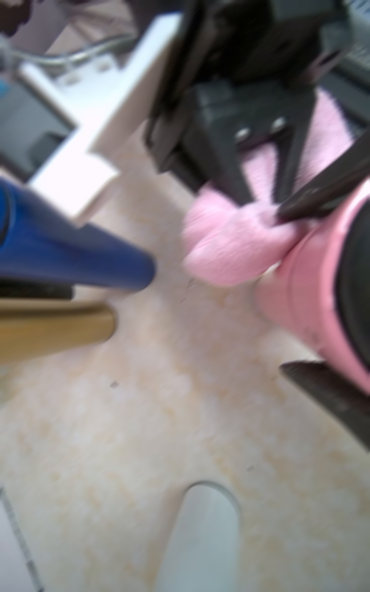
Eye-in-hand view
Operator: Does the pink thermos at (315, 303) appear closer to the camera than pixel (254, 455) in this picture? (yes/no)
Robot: yes
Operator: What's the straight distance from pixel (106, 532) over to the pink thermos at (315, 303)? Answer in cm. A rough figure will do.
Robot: 43
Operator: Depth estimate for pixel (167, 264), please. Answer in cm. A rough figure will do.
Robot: 29
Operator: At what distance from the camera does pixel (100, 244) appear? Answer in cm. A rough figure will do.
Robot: 19
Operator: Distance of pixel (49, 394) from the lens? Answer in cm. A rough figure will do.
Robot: 34
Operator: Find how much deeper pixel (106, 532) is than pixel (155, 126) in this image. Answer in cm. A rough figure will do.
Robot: 17
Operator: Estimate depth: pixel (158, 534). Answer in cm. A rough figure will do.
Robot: 27
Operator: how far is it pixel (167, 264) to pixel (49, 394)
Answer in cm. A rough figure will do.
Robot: 28
